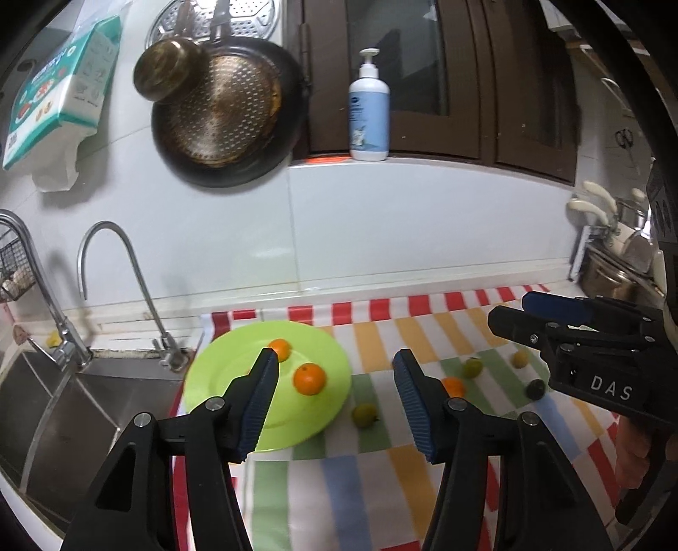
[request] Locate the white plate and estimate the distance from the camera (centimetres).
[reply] not found
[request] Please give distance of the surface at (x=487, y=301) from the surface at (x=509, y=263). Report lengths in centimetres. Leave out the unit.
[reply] 11.7
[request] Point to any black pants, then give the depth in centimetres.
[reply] not found
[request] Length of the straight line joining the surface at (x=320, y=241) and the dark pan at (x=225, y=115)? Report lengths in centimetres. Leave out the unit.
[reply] 23.7
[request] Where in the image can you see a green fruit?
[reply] (x=365, y=416)
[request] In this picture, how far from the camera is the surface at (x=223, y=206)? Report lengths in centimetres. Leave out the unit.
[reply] 34.8
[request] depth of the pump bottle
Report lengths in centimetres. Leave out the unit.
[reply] 30.8
